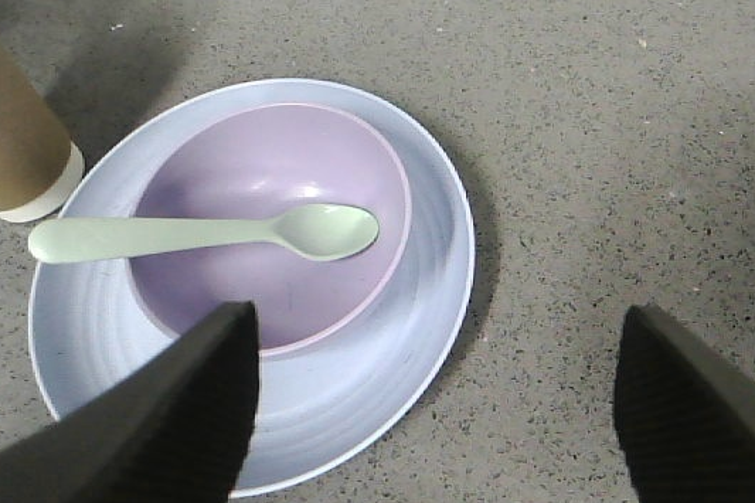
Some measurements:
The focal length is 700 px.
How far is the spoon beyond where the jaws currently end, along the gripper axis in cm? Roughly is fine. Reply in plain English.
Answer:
23 cm along the approach axis.
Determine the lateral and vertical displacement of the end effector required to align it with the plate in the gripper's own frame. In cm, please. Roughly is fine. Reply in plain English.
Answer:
Roughly 5 cm to the left and 15 cm down.
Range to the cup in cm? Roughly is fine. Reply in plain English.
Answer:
Roughly 39 cm.
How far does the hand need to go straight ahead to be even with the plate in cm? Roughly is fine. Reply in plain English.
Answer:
17 cm from the fingertips.
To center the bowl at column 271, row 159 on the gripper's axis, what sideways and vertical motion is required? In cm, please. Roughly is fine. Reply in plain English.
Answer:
The in-plane displacement from the gripper axis to the bowl at column 271, row 159 amounts to 9 cm to the left and 6 cm down.
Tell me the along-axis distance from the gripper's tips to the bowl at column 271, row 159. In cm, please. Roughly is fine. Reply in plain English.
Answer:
27 cm in the pointing direction.
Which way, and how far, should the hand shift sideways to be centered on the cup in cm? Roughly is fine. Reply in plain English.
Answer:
Something like 22 cm to the left.
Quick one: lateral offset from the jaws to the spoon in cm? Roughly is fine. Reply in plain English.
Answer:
6 cm to the left or so.
